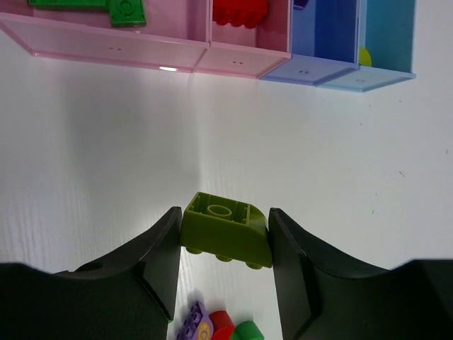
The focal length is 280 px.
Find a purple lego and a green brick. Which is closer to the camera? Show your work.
Purple lego: at (197, 329), depth: about 27.7 cm
Green brick: at (222, 227), depth: about 13.1 cm
Comparison: 13.1 < 27.7
Answer: green brick
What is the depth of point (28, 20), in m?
0.185
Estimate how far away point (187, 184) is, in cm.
29.7
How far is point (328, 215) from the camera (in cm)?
35.4
